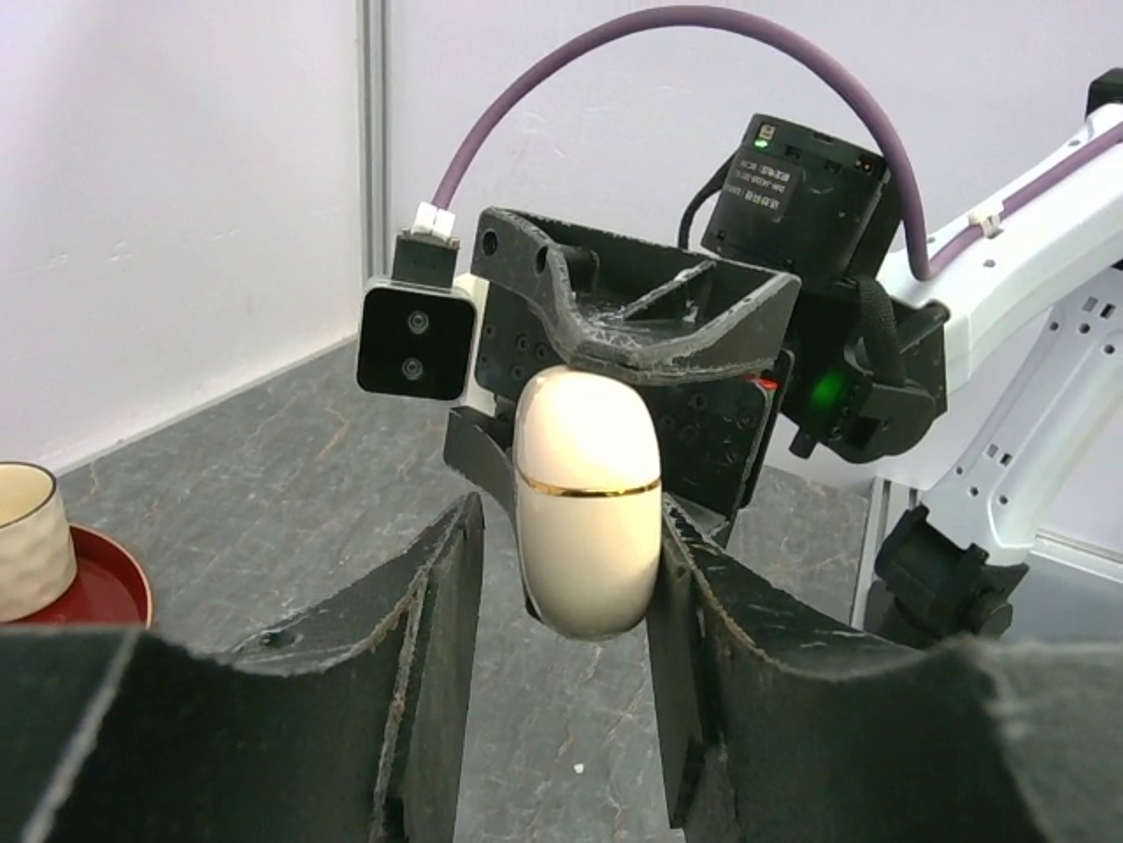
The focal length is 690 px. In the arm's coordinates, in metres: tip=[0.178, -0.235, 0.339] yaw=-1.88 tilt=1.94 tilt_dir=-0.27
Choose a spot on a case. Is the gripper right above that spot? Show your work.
Case: at (588, 501)
Spot straight below the gripper: (563, 511)
Error right in the picture ≈ 0.002 m
Error up in the picture ≈ -0.032 m
Picture right, in the arm's axes = (cos(yaw), sin(yaw)) = (cos(-1.88), sin(-1.88)) = (-0.304, -0.953)
Picture up, in the arm's axes = (-sin(yaw), cos(yaw)) = (0.953, -0.304)
Move = error right × picture right + error up × picture up = 0.002 × (-0.304, -0.953) + (-0.032) × (0.953, -0.304) = (-0.031, 0.008) m
New position = tip + move = (0.178, -0.235) + (-0.031, 0.008) = (0.147, -0.227) m
Length of the move = √((-0.031)² + 0.008²) = 0.032 m
Lined up (within 0.02 m)? 0.032 ≥ 0.02, so no
